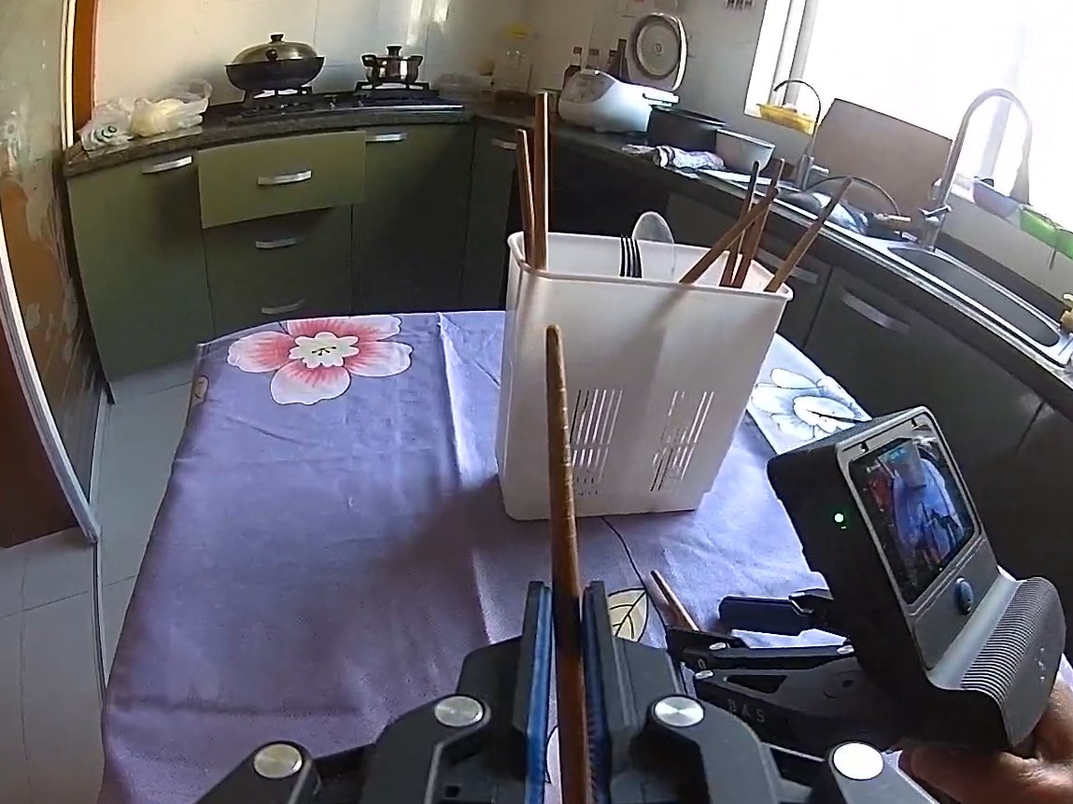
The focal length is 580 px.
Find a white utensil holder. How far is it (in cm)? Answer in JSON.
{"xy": [643, 381], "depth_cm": 28.8}
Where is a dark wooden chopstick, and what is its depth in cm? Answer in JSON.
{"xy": [562, 502], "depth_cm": 13.8}
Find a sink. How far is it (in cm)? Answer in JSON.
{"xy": [980, 287], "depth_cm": 92.3}
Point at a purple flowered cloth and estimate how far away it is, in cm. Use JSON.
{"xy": [307, 522], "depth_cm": 31.2}
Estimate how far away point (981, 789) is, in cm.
11.1
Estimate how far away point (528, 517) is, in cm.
34.0
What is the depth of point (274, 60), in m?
1.214
